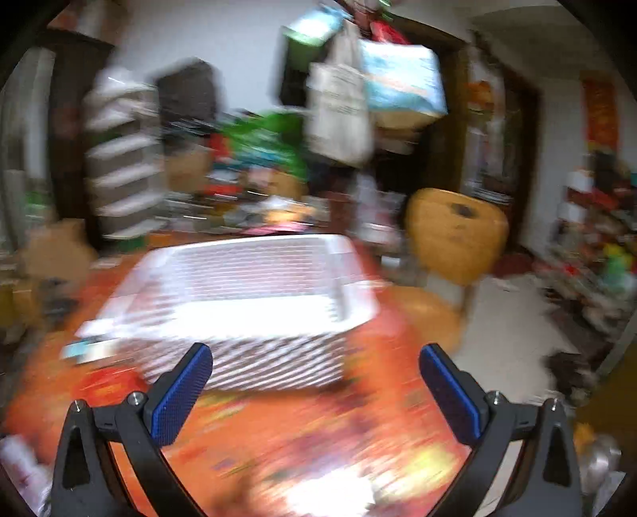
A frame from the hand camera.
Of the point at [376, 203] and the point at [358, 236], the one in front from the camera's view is the point at [358, 236].
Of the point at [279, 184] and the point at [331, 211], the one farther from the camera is the point at [279, 184].
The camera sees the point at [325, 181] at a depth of 48.8 inches.
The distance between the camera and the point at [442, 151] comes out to 70.4 inches.
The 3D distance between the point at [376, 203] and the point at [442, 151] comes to 58.8 inches.
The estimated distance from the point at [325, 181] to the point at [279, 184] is 10.5 inches.
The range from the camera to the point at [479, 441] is 1.9 inches.
